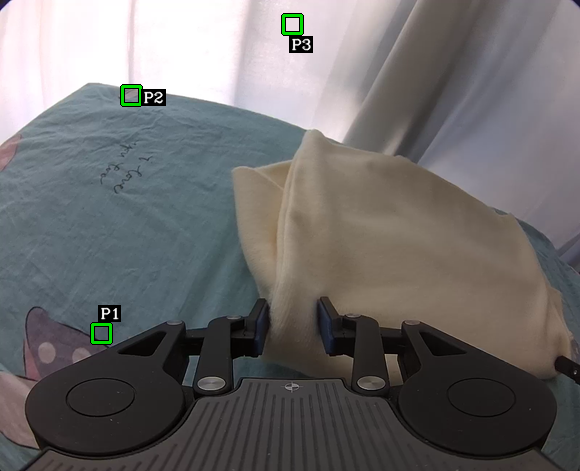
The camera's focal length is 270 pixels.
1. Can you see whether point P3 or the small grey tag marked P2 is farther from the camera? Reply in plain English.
The small grey tag marked P2 is further away.
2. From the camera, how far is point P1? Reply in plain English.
It's 0.135 meters away.
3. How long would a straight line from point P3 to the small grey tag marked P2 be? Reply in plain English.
They're about 0.262 meters apart.
